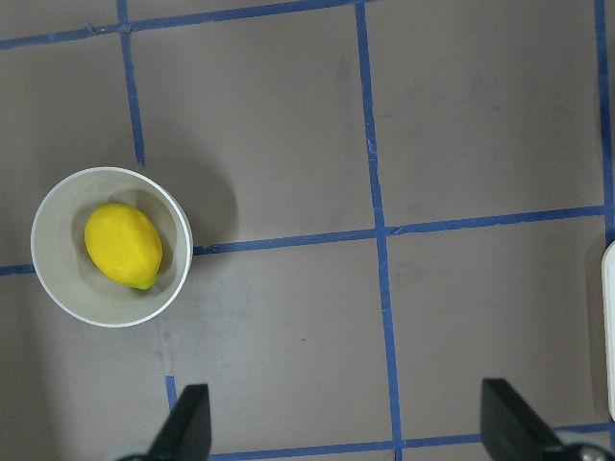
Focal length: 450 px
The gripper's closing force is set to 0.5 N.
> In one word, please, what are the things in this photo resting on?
Table
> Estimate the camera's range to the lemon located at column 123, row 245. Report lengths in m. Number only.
0.429
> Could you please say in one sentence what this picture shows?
A white bowl holding a yellow, lemon-like object sits on a grey surface marked with a grid of blue lines.
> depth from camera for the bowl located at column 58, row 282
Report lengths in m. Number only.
0.431
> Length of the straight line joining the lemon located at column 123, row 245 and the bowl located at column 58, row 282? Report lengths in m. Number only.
0.074
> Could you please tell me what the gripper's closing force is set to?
The gripper's closing force is set to 0.5 N.
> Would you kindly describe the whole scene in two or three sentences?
A grey tabletop is divided into sections by blue lines that look like tape. On the left is a white bowl with a rounded yellow object inside, and part of a white item shows at the right edge. Dark, blurry gripper fingers are visible along the bottom.
